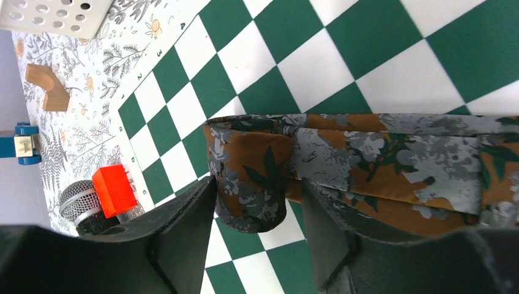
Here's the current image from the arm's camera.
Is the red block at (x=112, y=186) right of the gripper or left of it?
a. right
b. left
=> b.
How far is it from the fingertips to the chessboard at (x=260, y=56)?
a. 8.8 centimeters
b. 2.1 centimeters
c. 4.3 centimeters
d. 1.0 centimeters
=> a.
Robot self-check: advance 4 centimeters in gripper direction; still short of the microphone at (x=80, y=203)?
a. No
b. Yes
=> b.
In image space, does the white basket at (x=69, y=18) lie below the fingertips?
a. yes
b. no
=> b.
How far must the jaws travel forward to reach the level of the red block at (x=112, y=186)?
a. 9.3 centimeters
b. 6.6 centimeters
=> b.
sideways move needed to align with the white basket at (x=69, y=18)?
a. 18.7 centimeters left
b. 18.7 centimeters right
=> a.
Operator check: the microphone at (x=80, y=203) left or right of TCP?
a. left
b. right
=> a.
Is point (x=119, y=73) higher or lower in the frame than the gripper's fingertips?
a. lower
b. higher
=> b.
